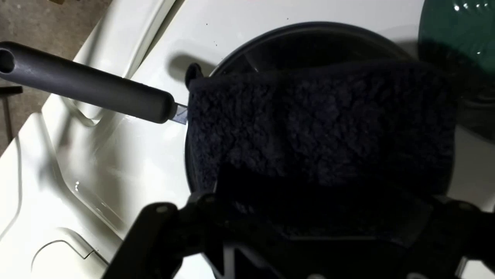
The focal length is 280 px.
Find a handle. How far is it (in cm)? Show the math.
Pixel: (35, 69)
Edges: (80, 101), (90, 67)
Size in pixels = √((90 - 80)² + (101 - 67)²) = 35 px
Real size ≈ 2.7 cm
Distance = focal length × real size / size in pixels = 280 × 2.7 / 35 = 21.6 cm
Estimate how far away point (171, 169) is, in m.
0.358
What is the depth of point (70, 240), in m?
0.387
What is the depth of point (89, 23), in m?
1.265
